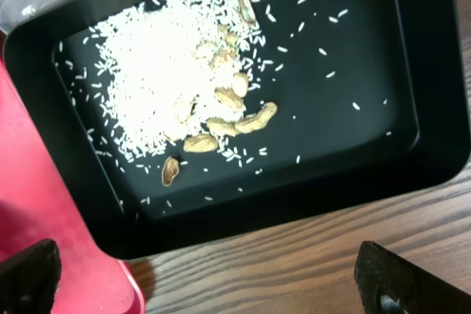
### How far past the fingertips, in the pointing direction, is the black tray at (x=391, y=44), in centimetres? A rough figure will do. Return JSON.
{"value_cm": 15}

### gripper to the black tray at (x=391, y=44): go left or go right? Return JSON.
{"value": "right"}

